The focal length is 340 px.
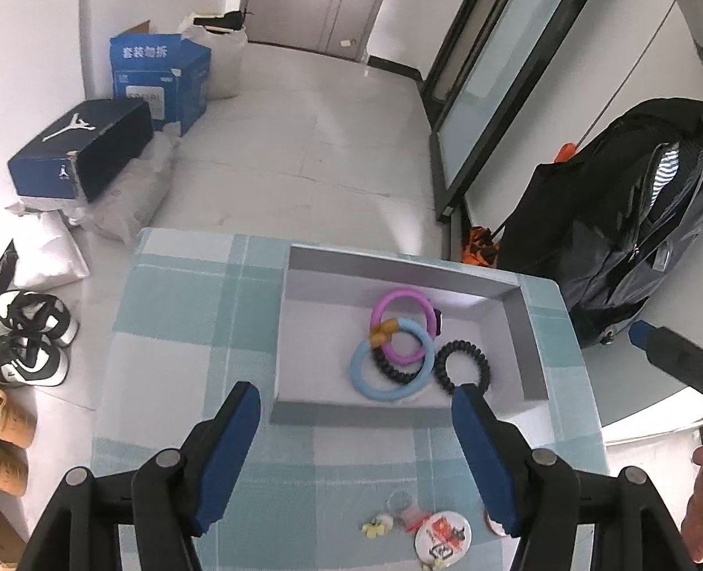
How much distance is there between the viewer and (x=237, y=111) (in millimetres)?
1154

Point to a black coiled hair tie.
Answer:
(463, 365)

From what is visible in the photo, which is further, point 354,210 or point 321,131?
point 321,131

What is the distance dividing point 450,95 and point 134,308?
1.39 m

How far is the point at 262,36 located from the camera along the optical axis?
1708mm

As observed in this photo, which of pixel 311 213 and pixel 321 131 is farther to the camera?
pixel 321 131

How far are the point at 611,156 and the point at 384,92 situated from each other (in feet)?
5.07

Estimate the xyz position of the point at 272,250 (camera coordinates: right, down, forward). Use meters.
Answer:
(-0.064, -0.029, 0.273)

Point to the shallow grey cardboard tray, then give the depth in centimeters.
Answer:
(399, 269), 22.8 centimeters

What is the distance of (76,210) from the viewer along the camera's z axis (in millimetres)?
584

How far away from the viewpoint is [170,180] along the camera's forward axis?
2.616 ft

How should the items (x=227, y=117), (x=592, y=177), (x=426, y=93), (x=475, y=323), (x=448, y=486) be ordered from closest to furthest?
(x=448, y=486), (x=475, y=323), (x=592, y=177), (x=227, y=117), (x=426, y=93)

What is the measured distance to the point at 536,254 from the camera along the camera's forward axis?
18.13 inches

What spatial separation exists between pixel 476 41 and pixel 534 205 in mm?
1100

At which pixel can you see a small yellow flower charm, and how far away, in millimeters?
[375, 526], 174 millimeters

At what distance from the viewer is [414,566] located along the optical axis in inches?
6.52

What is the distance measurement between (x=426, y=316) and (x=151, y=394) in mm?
201

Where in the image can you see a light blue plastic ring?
(391, 365)

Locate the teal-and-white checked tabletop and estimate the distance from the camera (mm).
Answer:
[177,316], 220 mm

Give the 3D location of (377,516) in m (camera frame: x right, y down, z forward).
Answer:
(0.016, 0.146, 0.181)

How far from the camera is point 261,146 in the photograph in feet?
3.45

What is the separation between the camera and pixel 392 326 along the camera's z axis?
8.80 inches
